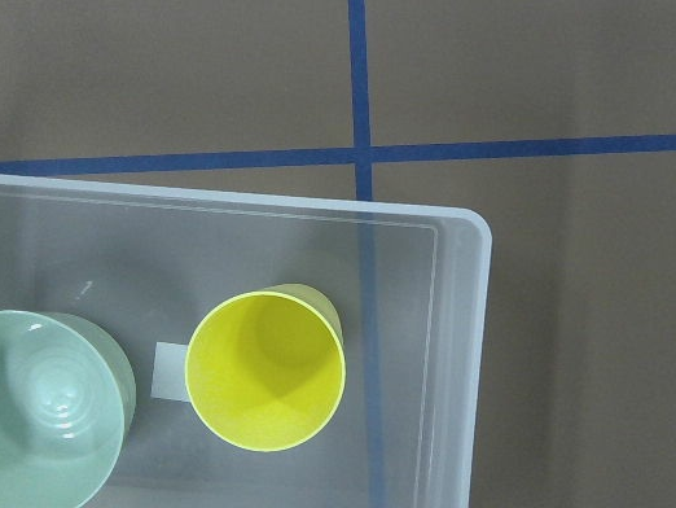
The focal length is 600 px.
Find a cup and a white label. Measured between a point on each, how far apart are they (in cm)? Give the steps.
Cup: pixel (264, 369), depth ≈ 35.4 cm
White label: pixel (170, 372), depth ≈ 37.1 cm
Offset across the image ≈ 6.2 cm
Depth offset = 37.1 − 35.4 = 1.7 cm
Total distance = √(offset across the image² + depth offset²) = √(6.2² + 1.7²) = 6.4 cm
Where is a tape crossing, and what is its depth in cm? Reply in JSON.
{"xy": [359, 156], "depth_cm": 36.5}
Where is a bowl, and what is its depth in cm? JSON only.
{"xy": [38, 403], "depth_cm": 37.1}
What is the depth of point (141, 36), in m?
0.36
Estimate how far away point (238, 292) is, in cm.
36.9
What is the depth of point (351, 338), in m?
0.37
